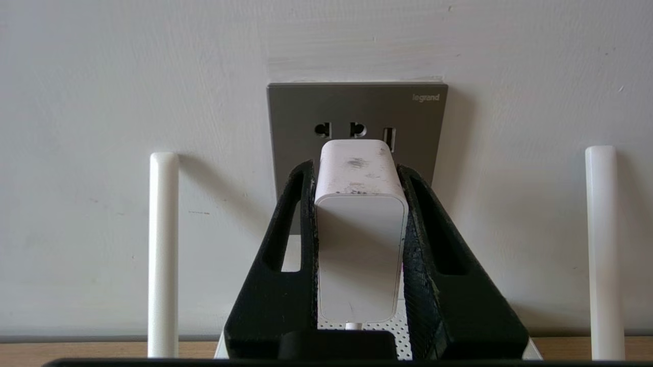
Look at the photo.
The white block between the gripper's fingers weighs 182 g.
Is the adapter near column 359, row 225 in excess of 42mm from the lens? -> Yes
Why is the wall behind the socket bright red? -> The wall isn't red; it is a pale whitish grey.
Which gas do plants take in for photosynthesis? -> Carbon dioxide
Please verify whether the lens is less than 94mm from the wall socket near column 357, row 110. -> No
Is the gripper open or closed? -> Partly open, around a white object
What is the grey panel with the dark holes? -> It is a wall socket.
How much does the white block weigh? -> 182 g
